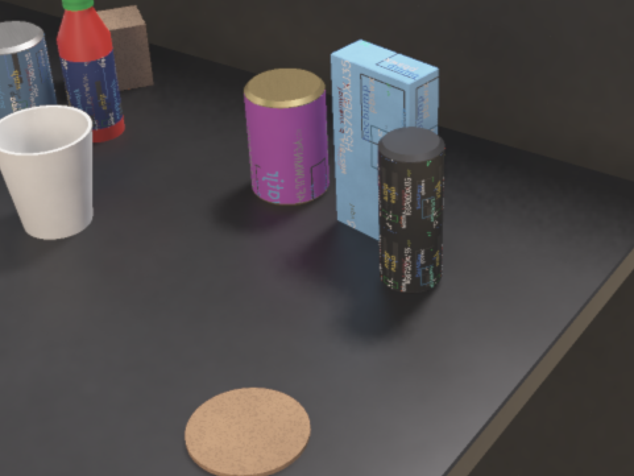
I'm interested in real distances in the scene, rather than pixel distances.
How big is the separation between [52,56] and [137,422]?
2.183ft

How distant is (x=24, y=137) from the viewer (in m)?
1.09

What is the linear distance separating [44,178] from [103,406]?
24.2cm

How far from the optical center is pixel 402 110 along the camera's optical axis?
0.96 metres

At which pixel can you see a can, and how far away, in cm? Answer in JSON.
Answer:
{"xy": [410, 208], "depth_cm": 93.5}

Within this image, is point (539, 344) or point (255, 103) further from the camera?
point (255, 103)

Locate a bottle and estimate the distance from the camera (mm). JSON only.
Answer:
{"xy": [90, 65], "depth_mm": 1178}

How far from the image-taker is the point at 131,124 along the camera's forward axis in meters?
1.25

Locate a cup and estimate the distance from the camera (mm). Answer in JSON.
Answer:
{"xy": [52, 176], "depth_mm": 1032}

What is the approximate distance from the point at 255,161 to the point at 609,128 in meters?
0.40

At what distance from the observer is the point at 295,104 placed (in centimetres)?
104.7

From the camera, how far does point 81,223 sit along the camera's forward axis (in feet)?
3.56

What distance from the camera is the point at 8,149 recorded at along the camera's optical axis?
3.537 ft

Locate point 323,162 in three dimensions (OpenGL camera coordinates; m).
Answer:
(0.006, 0.070, -1.101)

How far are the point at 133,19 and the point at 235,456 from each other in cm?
62.8

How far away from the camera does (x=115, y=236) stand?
3.538 ft

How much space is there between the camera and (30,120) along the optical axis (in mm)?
1088

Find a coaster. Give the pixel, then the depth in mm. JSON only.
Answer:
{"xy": [247, 433], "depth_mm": 852}

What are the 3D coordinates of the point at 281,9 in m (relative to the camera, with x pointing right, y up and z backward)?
(-0.043, 0.276, -1.430)
